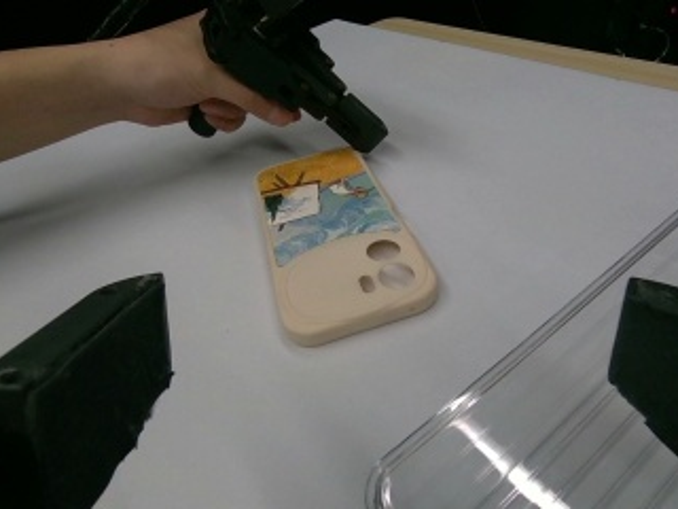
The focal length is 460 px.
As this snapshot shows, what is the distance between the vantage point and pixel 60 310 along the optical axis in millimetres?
276

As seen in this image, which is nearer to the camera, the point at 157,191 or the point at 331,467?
the point at 331,467

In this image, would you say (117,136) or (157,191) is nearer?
(157,191)

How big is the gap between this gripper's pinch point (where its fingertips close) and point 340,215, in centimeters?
17.2

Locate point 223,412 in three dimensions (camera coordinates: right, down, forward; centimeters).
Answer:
(-5.1, 7.0, 20.4)

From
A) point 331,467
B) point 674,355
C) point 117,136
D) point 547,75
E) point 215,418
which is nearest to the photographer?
point 674,355

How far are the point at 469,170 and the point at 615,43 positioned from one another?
4.752 ft

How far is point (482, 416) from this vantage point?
18.0 centimetres

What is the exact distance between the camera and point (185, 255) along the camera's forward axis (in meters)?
0.29

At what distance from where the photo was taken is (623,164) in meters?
0.28

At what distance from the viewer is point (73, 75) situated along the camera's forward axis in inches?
12.09

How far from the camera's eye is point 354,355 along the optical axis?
0.21 meters

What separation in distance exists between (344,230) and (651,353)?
0.20 m

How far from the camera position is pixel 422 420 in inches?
7.22

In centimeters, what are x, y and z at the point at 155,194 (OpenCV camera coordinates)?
(-14.2, -4.7, 35.8)

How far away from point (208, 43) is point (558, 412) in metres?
0.28

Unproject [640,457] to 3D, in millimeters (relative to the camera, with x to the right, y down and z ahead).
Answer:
(106, 71, 159)

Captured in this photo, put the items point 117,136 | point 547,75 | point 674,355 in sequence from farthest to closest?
point 117,136
point 547,75
point 674,355

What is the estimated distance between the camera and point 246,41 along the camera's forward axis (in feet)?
0.93

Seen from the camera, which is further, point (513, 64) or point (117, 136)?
point (117, 136)

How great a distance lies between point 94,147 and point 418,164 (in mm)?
322

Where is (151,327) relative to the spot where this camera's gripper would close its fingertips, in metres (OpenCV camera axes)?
(-0.042, 0.006, -0.033)

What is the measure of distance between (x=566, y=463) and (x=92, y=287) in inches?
10.69

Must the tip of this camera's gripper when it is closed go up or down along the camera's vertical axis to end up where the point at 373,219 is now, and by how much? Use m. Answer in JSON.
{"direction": "up", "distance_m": 0.027}

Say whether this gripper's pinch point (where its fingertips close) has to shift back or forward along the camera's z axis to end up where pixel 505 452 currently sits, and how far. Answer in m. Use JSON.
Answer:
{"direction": "forward", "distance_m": 0.057}

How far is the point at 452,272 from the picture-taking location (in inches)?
9.42

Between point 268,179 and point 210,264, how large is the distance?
0.08 m
